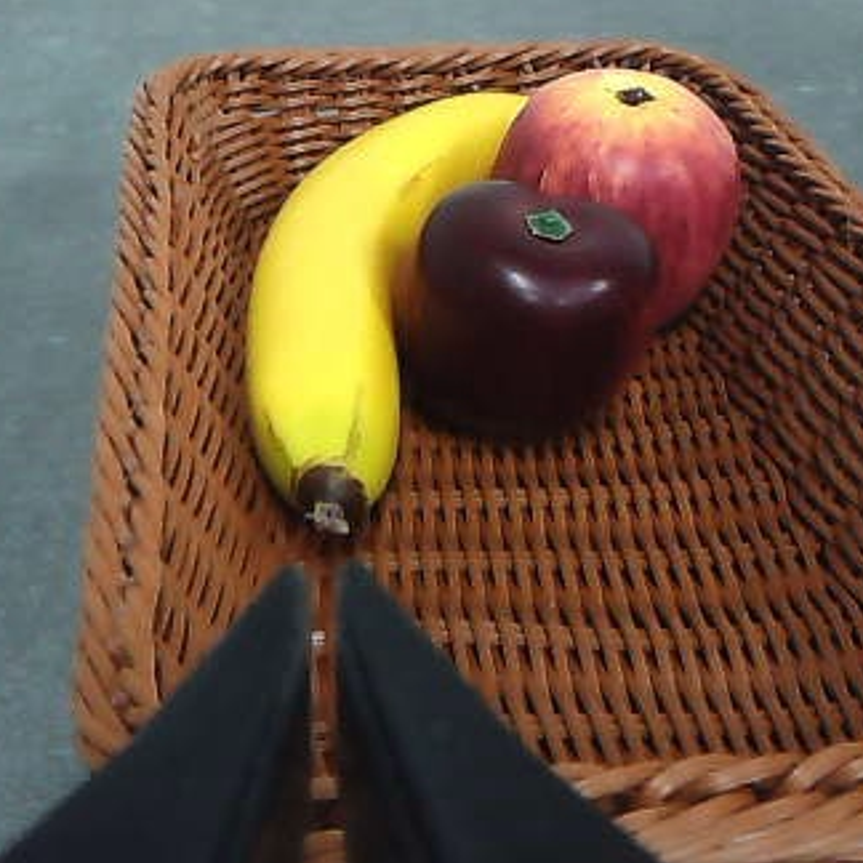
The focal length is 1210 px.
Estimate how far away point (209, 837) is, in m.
0.08
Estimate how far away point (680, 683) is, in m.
0.25
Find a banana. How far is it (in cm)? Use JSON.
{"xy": [344, 296], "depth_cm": 29.5}
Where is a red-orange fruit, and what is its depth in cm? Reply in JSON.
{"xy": [637, 161], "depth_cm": 31.4}
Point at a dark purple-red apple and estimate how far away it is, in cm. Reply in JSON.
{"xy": [523, 307], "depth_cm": 27.4}
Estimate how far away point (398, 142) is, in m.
0.36
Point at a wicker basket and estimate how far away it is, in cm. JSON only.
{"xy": [784, 552], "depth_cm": 27.8}
